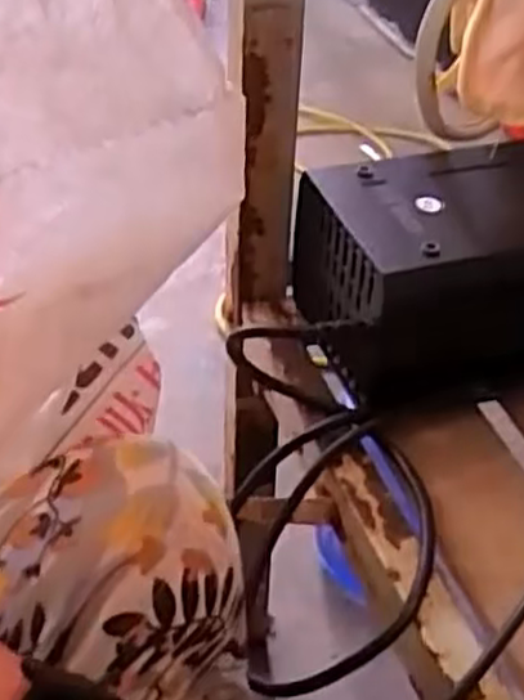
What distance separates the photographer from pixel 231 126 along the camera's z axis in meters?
0.33

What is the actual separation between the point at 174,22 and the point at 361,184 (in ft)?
0.59

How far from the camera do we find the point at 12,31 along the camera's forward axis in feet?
1.00

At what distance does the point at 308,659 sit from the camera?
0.78 metres

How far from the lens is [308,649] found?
0.78 metres

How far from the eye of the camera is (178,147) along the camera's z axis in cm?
33.5

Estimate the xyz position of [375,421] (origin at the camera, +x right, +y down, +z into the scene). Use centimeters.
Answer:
(5.4, 3.4, 44.1)

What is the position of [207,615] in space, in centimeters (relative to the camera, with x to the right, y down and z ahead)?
(-1.7, 8.5, 30.5)

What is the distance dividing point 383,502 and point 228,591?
121 millimetres

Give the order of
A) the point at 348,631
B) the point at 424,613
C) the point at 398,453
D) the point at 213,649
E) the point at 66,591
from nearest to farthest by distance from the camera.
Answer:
the point at 66,591 → the point at 213,649 → the point at 424,613 → the point at 398,453 → the point at 348,631

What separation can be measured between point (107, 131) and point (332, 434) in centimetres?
19.1

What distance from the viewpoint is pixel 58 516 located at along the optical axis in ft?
0.98

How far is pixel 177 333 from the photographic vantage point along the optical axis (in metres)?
1.08

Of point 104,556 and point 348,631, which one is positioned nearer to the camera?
point 104,556

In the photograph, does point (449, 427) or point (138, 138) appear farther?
point (449, 427)

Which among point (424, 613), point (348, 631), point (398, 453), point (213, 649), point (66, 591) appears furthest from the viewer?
point (348, 631)

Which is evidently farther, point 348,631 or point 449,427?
point 348,631

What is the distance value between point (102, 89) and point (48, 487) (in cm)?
13.3

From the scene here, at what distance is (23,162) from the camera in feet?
1.17

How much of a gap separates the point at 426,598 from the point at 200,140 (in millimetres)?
204

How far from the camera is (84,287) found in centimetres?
31.9

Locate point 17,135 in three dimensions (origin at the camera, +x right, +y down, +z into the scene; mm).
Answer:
(-90, -79, 350)

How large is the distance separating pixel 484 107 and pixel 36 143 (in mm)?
234
